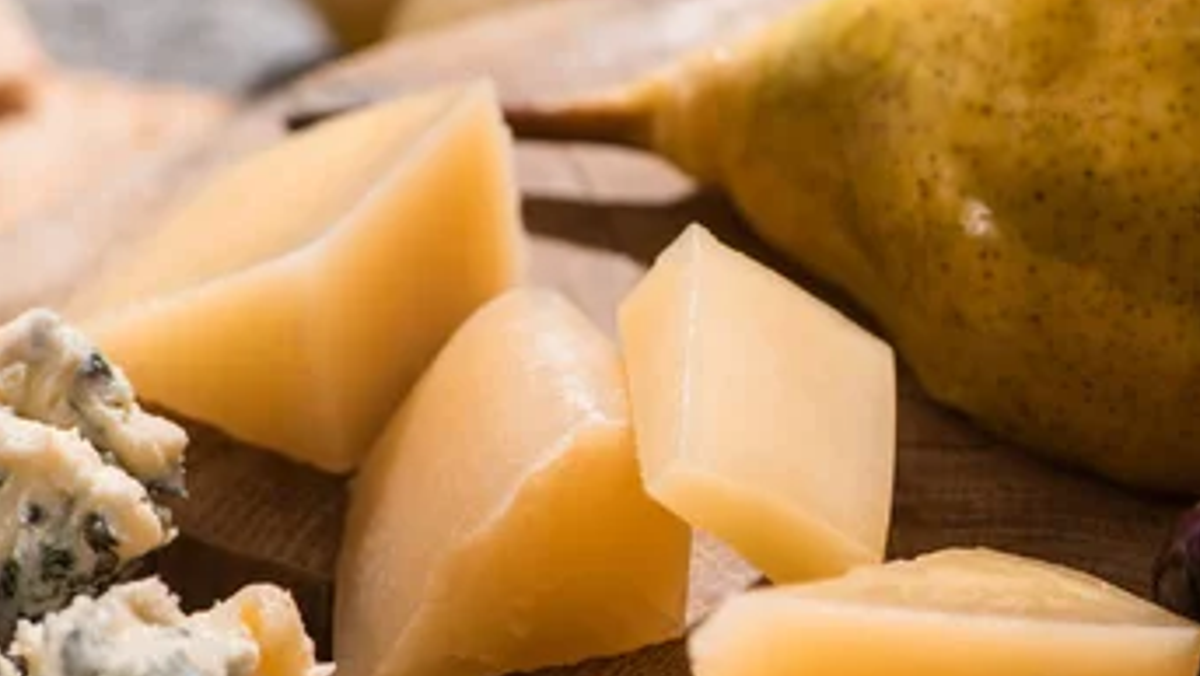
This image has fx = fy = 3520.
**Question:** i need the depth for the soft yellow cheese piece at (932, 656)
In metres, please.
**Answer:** 0.262 meters

